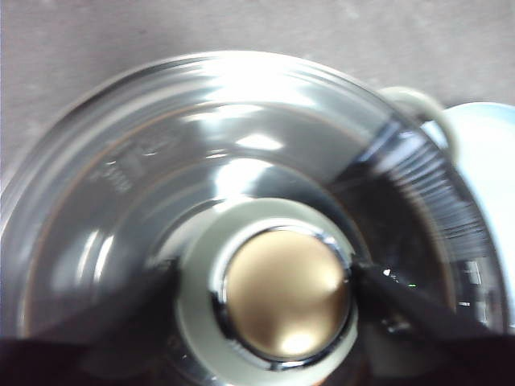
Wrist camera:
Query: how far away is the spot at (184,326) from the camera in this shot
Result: Approx. 12 centimeters.
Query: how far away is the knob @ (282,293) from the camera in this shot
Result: Approx. 11 centimeters.
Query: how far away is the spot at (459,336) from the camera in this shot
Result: Approx. 8 centimeters.
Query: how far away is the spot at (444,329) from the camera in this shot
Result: Approx. 8 centimeters.
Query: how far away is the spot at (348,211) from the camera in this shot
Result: Approx. 22 centimeters.
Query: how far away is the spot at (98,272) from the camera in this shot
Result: Approx. 19 centimeters.
